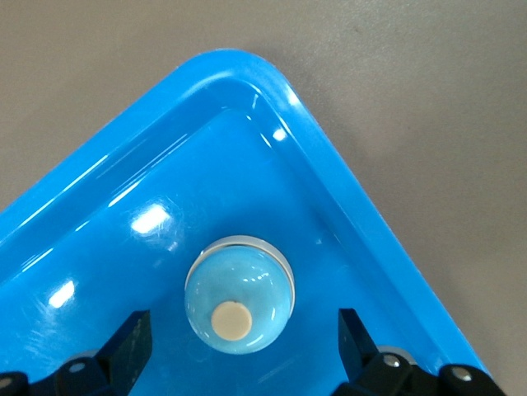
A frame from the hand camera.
### Under 7 inches from my fingertips to the blue tray at column 220, row 154? (yes/no)
Yes

